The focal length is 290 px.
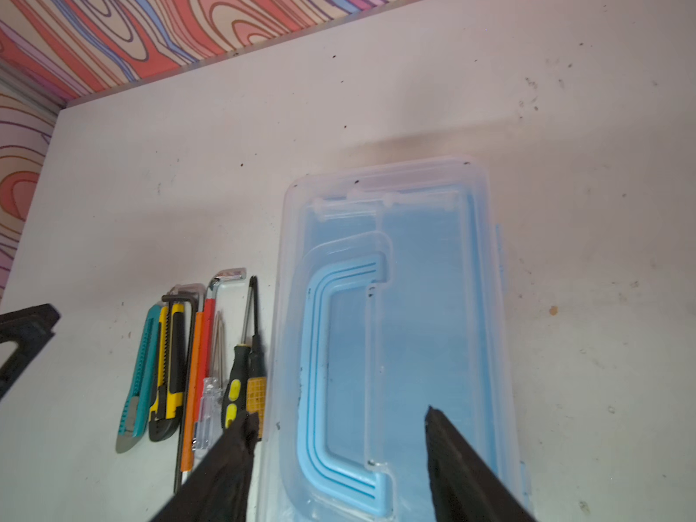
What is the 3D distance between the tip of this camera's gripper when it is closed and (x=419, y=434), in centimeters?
16.1

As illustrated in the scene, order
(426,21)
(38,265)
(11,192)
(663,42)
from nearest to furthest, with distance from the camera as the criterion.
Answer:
(663,42) < (426,21) < (38,265) < (11,192)

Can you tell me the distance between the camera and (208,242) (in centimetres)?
38.3

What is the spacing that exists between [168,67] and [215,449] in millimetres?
659

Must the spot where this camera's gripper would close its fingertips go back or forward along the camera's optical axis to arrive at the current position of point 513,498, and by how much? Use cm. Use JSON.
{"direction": "back", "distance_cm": 3.3}

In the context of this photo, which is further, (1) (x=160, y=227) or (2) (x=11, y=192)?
(2) (x=11, y=192)

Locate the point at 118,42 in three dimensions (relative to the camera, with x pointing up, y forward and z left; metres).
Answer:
(0.352, 0.480, 0.394)

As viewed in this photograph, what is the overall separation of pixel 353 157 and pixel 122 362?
391 millimetres

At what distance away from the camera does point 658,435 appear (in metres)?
0.23

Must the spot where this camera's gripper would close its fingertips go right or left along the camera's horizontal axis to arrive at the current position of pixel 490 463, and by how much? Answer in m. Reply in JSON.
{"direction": "right", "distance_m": 0.095}

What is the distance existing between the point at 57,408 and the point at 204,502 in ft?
1.67

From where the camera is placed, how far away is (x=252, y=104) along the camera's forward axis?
42.5 cm

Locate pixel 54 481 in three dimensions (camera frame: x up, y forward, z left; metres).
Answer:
(-0.264, 0.354, 0.376)

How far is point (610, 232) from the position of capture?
0.878 ft

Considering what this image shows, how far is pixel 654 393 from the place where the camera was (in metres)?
0.23

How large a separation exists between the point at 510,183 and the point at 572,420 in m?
0.20

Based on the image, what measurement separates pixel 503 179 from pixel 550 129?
0.218ft

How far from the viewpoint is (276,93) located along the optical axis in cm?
41.8

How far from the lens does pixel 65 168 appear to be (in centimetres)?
51.2

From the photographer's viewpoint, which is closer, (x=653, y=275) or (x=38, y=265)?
(x=653, y=275)

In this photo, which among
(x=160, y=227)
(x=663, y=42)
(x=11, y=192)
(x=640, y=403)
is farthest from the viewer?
(x=11, y=192)

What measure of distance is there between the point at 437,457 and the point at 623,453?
0.25 m

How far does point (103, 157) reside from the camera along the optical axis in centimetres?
49.1

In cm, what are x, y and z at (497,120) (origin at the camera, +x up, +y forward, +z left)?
(14.2, 32.1, -16.0)

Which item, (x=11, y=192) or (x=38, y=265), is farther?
(x=11, y=192)

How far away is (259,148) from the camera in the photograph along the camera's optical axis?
1.312 feet

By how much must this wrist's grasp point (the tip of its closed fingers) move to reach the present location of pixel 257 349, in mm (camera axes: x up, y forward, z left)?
(-41, 224, 95)
